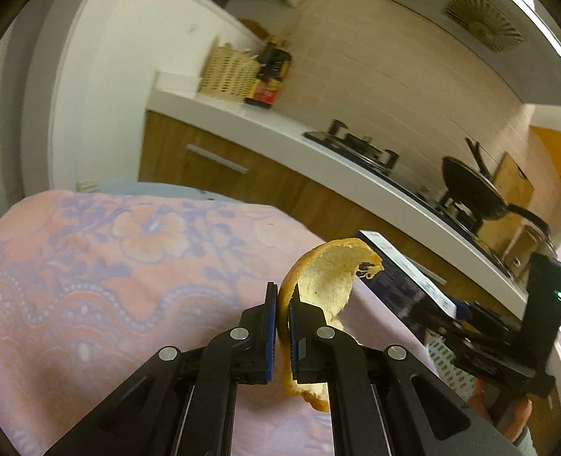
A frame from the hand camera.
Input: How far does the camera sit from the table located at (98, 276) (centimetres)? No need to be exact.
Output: 15 cm.
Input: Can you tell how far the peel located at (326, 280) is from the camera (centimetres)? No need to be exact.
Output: 14 cm.
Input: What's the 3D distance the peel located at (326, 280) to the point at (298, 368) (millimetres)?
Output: 80 mm.
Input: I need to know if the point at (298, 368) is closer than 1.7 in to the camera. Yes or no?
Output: No.
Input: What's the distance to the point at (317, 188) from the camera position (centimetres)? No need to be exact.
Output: 40 cm.
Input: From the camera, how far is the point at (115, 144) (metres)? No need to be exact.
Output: 0.37 m.
